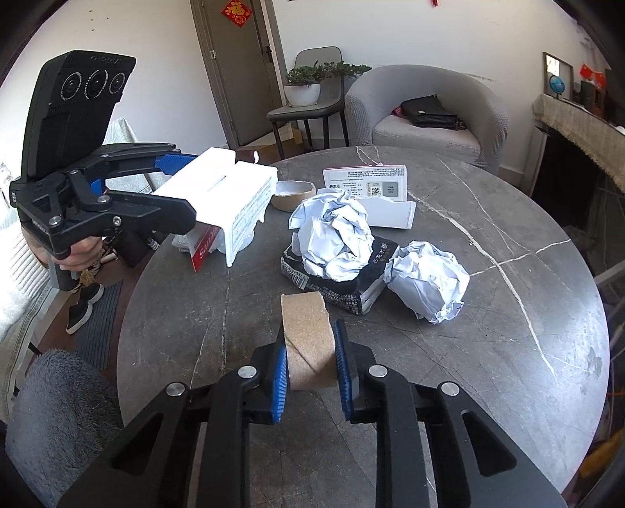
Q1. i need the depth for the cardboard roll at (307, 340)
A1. Depth: 10.2 cm.

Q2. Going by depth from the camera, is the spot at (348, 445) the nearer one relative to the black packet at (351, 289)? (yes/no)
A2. Yes.

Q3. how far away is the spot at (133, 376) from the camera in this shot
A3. About 13.3 cm.

